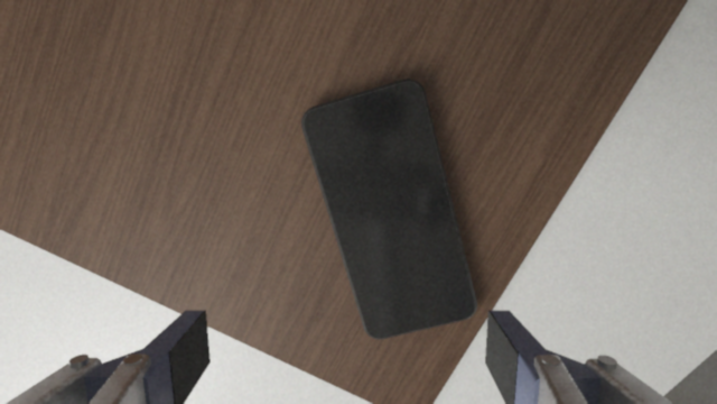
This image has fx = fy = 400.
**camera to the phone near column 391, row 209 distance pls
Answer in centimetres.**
22.8 centimetres

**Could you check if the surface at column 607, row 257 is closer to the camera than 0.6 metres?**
yes

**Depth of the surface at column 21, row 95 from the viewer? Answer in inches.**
9.1 inches

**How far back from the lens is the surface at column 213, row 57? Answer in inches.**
8.8 inches

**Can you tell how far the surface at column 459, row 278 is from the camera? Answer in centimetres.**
23.4 centimetres

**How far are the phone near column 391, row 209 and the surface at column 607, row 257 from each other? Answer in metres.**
0.133 metres

